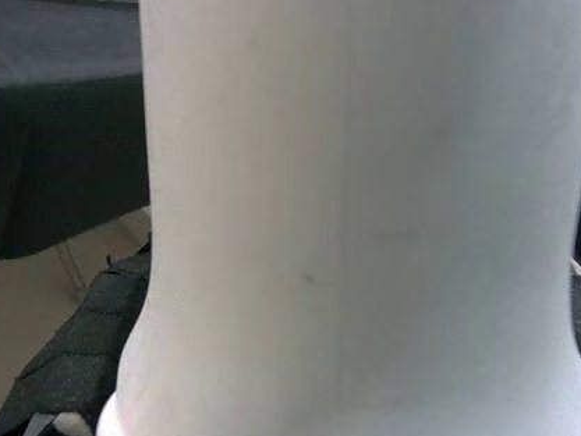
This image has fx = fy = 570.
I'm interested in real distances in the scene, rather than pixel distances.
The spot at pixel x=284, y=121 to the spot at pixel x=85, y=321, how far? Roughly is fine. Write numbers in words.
four centimetres

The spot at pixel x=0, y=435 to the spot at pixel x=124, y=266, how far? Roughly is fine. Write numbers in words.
three centimetres

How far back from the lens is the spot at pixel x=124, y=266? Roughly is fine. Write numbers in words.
nine centimetres

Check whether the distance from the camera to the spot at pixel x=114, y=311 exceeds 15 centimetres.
no

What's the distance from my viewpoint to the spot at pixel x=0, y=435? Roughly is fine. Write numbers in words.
six centimetres

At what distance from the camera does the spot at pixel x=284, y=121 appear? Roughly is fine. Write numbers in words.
six centimetres

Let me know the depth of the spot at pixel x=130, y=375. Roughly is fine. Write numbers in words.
six centimetres

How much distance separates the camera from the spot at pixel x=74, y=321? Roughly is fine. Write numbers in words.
seven centimetres

